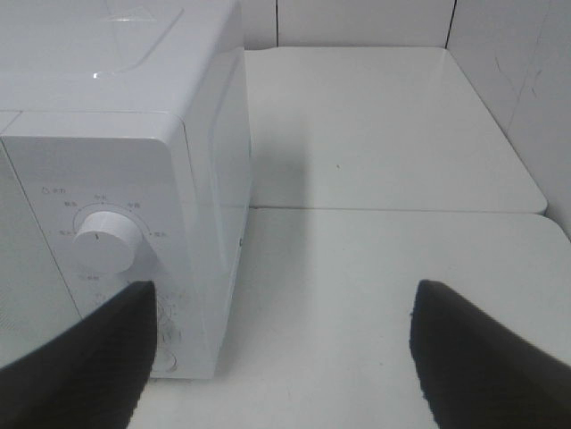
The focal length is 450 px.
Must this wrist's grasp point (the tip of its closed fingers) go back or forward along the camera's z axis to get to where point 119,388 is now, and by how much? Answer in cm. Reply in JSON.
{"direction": "back", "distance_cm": 2.5}

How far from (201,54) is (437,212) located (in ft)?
1.236

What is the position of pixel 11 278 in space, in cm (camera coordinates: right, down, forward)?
(-19.4, 5.7, 31.8)

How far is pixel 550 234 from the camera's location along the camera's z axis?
1.790 ft

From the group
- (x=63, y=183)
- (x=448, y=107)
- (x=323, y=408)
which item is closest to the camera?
(x=63, y=183)

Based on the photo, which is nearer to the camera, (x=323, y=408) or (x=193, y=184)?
(x=193, y=184)

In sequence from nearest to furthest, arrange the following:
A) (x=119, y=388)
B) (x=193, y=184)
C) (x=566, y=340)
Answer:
(x=119, y=388) → (x=193, y=184) → (x=566, y=340)

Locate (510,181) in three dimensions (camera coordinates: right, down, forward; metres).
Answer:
(0.314, -0.022, 0.625)

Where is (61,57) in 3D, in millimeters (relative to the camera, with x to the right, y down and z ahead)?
(-164, -103, 330)

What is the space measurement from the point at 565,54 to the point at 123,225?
1.816 ft

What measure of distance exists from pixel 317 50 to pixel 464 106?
0.373 metres

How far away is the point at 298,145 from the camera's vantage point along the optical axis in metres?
0.708

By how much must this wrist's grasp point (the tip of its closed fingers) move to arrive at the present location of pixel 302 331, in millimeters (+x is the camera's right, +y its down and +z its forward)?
(17, 100, 322)

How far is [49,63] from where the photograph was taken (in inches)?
12.70

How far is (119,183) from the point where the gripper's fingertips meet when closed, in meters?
0.175

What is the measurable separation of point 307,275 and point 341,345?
0.301ft

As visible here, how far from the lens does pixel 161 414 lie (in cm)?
38.0

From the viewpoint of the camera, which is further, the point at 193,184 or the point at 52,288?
the point at 52,288

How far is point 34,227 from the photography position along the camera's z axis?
0.286 m

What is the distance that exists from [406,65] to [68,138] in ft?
2.716

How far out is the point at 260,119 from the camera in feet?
2.540

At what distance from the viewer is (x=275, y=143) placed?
0.715 m

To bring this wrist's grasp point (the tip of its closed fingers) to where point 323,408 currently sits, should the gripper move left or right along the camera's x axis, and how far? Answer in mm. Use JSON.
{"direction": "right", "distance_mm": 32}

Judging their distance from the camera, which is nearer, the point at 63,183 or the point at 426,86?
the point at 63,183

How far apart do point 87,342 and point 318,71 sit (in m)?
0.896

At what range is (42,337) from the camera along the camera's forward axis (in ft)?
1.179

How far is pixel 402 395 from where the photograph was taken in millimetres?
390
